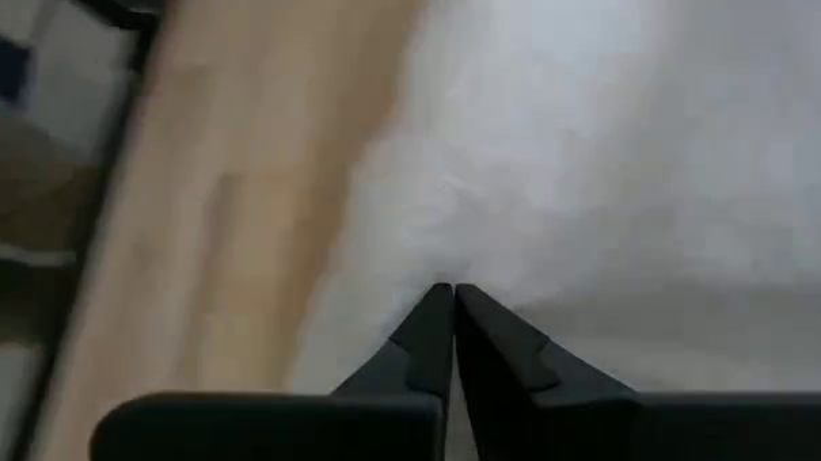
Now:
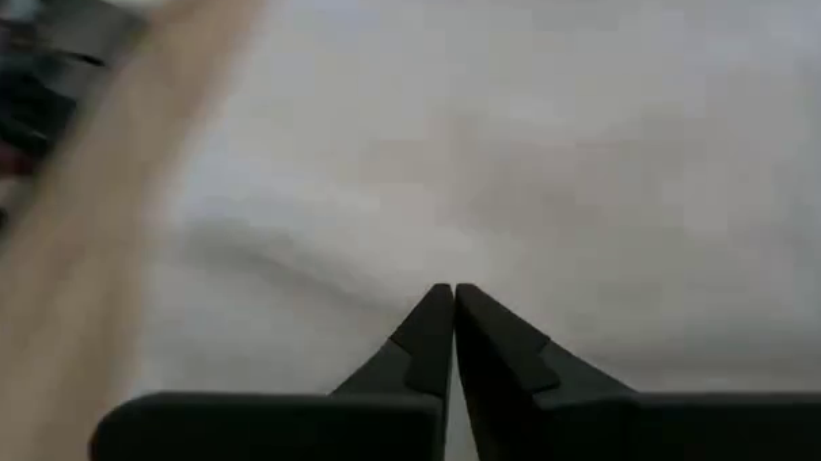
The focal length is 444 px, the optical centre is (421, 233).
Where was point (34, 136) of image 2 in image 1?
[134, 6]
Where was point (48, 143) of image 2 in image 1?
[151, 16]
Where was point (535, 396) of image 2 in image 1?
on the gripper
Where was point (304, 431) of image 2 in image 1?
on the gripper
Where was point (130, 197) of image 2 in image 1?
[289, 114]
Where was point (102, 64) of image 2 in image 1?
out of view
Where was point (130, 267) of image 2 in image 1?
[323, 225]
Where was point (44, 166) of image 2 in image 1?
[148, 48]
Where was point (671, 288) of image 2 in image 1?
out of view
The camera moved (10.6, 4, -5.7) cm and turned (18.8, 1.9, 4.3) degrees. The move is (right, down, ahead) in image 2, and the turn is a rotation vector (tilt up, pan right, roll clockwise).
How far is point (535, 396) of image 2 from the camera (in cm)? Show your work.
Match in image 1: it moves with the camera, so can't triangulate
Estimated depth ~ 5.8 cm
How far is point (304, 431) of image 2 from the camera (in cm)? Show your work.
Match in image 1: it moves with the camera, so can't triangulate
Estimated depth ~ 3.4 cm
